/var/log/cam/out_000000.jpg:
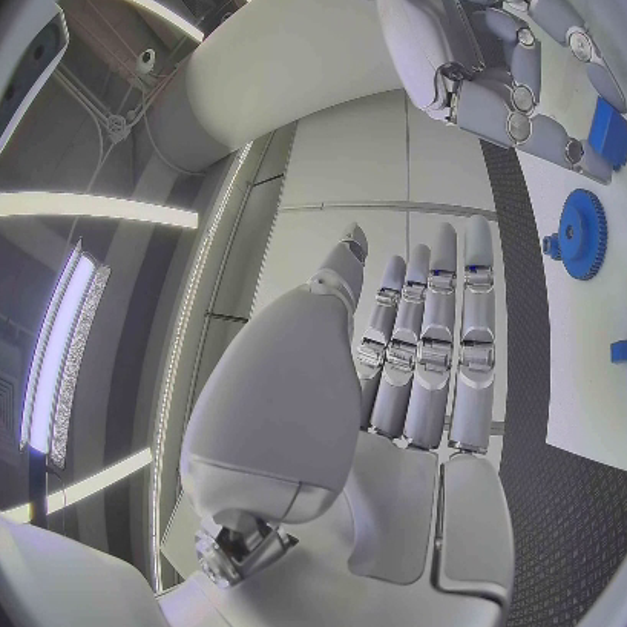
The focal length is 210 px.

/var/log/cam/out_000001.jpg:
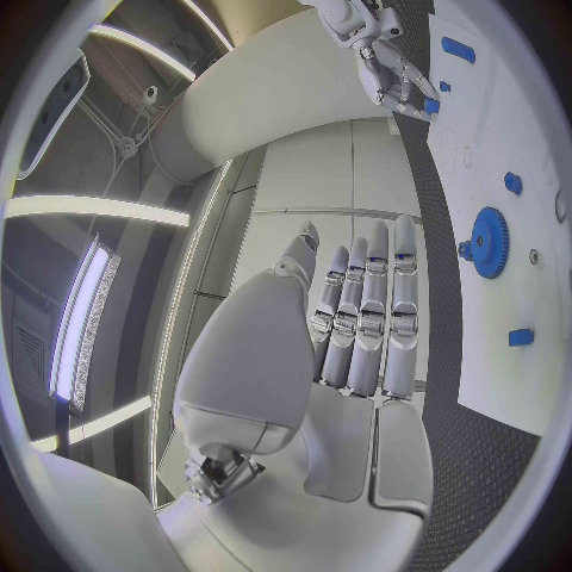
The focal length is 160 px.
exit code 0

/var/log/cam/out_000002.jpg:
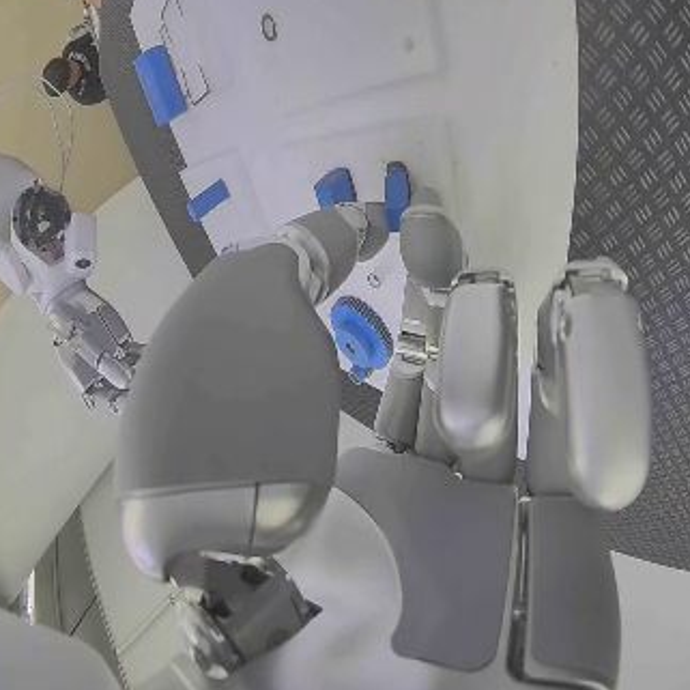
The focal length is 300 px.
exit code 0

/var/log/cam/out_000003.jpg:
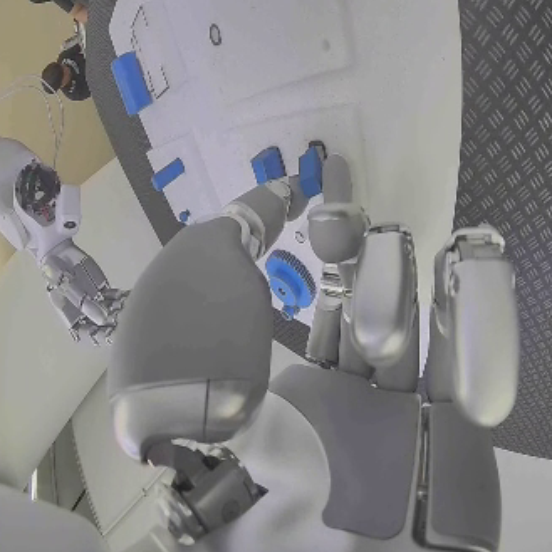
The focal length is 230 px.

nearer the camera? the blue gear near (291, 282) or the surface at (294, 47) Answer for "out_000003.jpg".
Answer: The surface at (294, 47)
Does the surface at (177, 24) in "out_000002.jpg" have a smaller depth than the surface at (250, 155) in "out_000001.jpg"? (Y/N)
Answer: Y
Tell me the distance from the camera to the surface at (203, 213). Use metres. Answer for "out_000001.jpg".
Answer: 1.51 m
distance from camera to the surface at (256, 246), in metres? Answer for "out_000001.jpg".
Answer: 1.23 m
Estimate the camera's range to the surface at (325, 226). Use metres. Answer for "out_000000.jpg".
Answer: 1.15 m
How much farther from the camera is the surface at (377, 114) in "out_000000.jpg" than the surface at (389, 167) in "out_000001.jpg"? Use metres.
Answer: 0.20 m
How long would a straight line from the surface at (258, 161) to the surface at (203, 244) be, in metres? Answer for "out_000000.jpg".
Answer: 0.94 m
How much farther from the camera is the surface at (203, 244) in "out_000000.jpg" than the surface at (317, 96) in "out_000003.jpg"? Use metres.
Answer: 1.39 m
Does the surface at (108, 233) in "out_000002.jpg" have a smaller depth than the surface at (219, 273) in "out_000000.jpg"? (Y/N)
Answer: Y
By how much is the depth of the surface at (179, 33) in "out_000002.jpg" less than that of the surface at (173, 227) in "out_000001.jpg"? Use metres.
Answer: 1.38 m
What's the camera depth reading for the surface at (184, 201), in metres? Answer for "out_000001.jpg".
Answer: 1.63 m
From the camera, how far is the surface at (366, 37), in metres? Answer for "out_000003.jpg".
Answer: 0.07 m
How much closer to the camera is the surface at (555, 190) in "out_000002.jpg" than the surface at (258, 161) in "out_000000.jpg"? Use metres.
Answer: 1.79 m
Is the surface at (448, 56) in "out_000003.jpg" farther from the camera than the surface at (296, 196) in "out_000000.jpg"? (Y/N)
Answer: N
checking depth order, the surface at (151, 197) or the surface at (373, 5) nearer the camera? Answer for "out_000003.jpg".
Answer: The surface at (373, 5)
